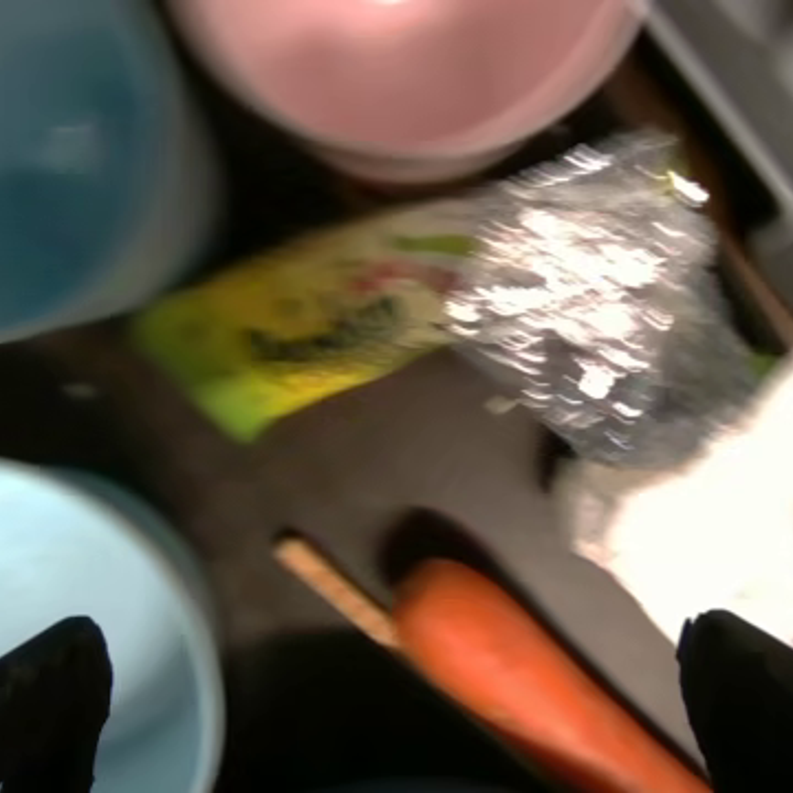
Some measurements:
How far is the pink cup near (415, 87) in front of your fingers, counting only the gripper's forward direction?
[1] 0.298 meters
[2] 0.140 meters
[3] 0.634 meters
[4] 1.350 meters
[2] 0.140 meters

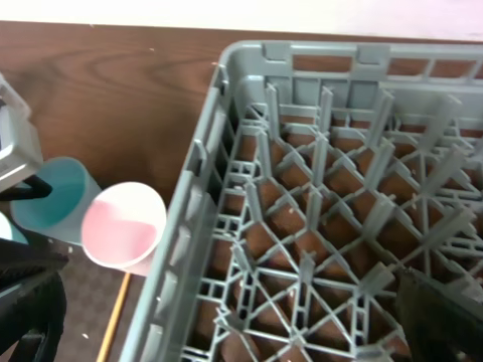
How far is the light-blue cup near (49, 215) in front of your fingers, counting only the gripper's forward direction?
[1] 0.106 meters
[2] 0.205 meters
[2] 0.205 meters

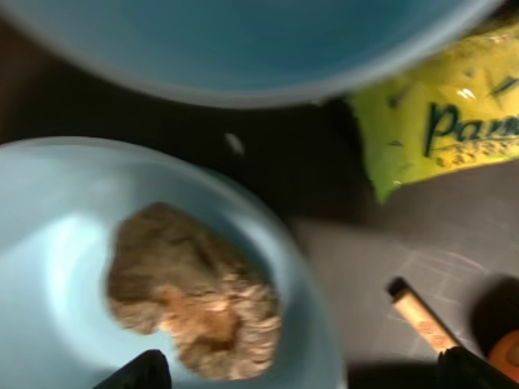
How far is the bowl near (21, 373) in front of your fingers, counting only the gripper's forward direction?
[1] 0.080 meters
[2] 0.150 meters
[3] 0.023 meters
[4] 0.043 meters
[3] 0.023 meters

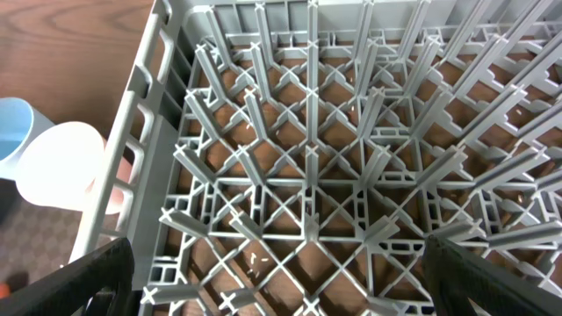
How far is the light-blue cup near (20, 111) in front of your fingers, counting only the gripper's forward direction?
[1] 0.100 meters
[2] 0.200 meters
[2] 0.200 meters

